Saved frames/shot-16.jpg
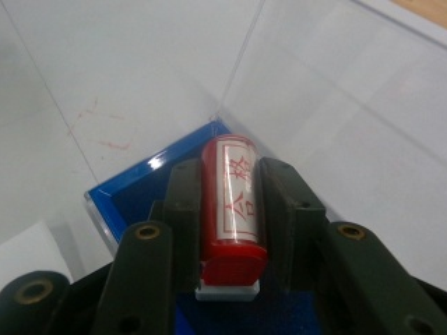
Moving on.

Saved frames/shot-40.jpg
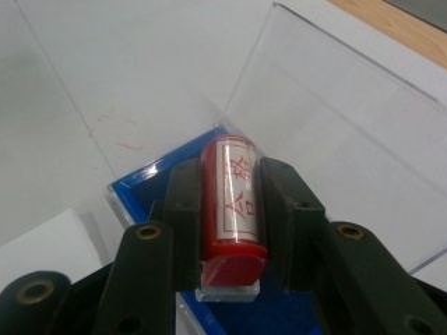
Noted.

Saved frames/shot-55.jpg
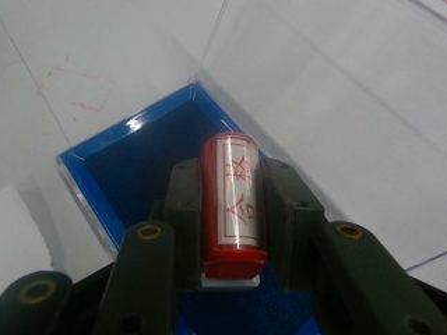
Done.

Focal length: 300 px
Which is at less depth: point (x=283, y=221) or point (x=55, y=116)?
Point (x=283, y=221).
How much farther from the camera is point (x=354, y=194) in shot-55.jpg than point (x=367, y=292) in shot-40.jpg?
11.2 cm.
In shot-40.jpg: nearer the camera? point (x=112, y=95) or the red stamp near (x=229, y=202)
The red stamp near (x=229, y=202).
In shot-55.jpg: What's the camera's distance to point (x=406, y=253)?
About 15.4 cm.
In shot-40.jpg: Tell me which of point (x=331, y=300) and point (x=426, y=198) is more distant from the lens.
Point (x=426, y=198).
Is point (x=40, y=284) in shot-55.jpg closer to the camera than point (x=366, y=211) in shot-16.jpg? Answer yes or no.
Yes.
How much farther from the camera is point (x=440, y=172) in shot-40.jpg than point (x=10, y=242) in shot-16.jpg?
7.8 cm.
